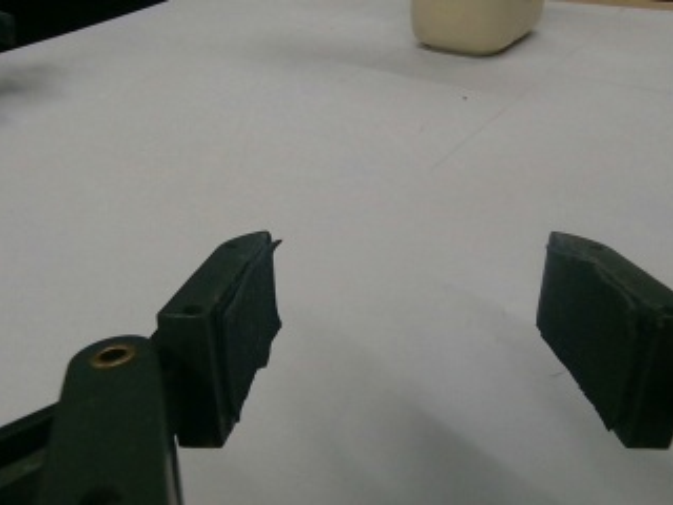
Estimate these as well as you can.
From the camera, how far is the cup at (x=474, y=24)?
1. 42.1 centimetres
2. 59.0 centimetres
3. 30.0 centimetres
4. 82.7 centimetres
3. 30.0 centimetres
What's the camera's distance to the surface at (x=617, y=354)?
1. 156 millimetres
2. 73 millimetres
2. 73 millimetres
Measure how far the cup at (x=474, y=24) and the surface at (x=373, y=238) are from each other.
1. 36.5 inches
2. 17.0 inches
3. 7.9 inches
3. 7.9 inches
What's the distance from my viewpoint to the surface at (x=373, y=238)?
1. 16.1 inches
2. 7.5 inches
2. 7.5 inches
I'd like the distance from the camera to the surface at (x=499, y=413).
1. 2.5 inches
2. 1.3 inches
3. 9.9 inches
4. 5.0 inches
4. 5.0 inches
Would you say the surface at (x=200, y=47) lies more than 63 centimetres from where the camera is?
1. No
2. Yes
1. No
